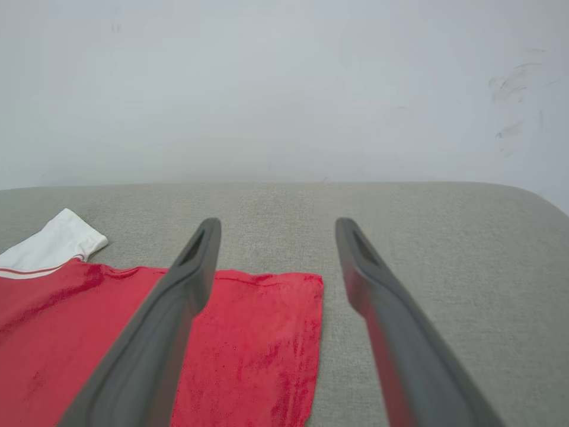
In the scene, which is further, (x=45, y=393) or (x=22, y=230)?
(x=22, y=230)

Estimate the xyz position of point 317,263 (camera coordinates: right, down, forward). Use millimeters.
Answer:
(36, 53, 314)

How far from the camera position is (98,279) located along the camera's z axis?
0.304 metres

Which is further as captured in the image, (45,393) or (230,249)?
(230,249)

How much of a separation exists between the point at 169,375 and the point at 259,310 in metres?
0.207

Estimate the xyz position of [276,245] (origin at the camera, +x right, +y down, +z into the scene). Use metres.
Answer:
(-0.010, 0.037, 0.342)

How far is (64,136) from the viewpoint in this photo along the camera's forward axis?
68.3 centimetres

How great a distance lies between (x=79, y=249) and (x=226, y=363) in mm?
255

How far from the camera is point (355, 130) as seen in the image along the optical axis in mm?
595

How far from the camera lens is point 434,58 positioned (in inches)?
19.99

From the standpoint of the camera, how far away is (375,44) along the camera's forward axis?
1.661ft

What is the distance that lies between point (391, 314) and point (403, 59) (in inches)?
22.38

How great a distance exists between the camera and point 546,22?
0.456 m

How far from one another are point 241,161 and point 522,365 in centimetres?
57.7

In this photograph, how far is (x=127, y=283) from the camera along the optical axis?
11.87 inches

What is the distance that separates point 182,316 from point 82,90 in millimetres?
750

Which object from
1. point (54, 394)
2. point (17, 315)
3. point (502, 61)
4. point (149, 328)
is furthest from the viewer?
point (502, 61)

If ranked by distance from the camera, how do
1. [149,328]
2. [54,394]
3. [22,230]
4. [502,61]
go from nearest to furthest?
[149,328]
[54,394]
[22,230]
[502,61]

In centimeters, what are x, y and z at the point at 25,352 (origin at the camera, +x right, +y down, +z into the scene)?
(-23.7, 12.8, 24.8)

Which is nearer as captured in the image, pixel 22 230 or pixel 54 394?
pixel 54 394

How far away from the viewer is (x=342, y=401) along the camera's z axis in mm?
209

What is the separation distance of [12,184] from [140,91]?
0.564m

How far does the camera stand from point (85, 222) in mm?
389
